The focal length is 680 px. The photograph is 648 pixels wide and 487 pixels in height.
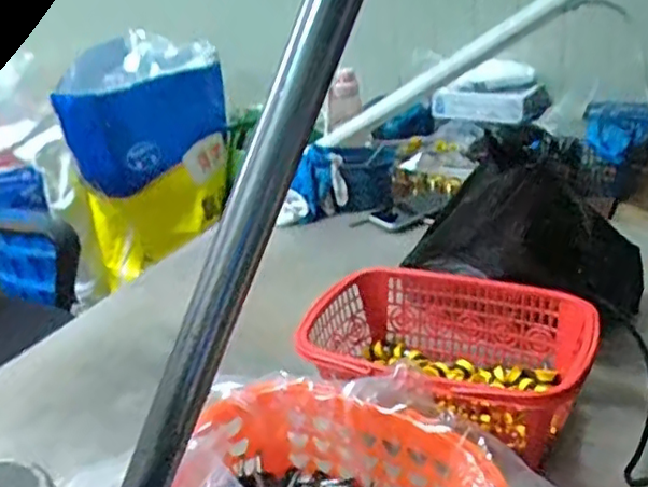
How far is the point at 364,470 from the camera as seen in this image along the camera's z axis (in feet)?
1.874

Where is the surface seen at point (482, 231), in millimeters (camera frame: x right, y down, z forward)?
(197, -15, 842)

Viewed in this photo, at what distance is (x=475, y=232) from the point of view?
0.853m

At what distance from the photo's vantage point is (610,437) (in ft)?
2.295

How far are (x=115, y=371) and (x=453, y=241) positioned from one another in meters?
0.460

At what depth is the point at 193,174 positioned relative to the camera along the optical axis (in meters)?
1.569

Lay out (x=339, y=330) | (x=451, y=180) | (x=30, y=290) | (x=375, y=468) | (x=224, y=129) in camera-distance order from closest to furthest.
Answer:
(x=375, y=468) → (x=339, y=330) → (x=451, y=180) → (x=224, y=129) → (x=30, y=290)

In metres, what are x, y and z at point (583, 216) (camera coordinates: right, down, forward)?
(0.281, -0.030, 0.733)

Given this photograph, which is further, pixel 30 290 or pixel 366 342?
pixel 30 290

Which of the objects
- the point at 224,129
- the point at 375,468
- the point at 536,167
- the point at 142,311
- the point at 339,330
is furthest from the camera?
the point at 224,129

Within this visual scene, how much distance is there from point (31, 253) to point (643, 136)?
60.65 inches

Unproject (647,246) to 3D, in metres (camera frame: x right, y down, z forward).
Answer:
(0.538, 0.004, 1.128)

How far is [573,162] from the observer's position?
1.176 metres

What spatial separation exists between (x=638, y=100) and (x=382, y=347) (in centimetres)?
87.2

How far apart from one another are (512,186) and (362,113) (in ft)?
2.672

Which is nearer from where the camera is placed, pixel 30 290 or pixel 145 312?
pixel 145 312

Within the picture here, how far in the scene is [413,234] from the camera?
1180 millimetres

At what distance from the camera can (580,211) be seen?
2.391 feet

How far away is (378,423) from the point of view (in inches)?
21.33

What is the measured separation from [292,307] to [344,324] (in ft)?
0.638

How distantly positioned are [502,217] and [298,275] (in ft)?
1.114

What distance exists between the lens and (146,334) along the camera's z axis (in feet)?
2.916

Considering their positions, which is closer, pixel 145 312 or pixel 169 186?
pixel 145 312
